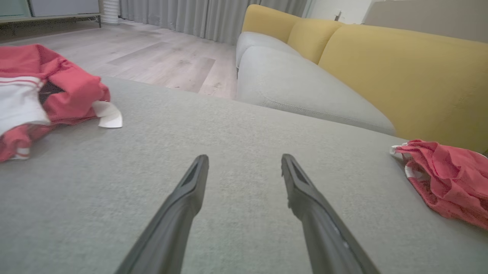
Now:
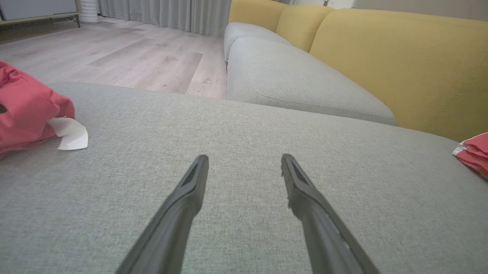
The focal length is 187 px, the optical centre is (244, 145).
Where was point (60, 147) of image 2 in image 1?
[100, 124]
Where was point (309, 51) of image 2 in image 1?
[317, 62]
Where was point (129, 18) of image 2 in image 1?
[147, 22]
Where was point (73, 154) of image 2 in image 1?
[111, 131]
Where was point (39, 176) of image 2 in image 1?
[84, 144]
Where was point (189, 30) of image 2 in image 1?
[203, 36]
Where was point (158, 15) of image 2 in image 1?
[174, 20]
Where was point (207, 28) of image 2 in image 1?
[221, 35]
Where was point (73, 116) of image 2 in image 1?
[110, 102]
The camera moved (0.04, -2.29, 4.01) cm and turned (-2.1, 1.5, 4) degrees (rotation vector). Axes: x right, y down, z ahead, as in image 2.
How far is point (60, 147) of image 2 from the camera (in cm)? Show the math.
Match in image 1: (100, 124)
Lens distortion: too large to triangulate
Depth ≈ 18.1 cm
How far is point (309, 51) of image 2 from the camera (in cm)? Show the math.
Match in image 1: (317, 62)
Lens distortion: small
Without the rotation = (317, 62) rotated by (2.1, -1.5, -4) degrees = (306, 50)
Shift in x = 306 - 309 = -3 px, too small to triangulate
Depth ≈ 151.4 cm
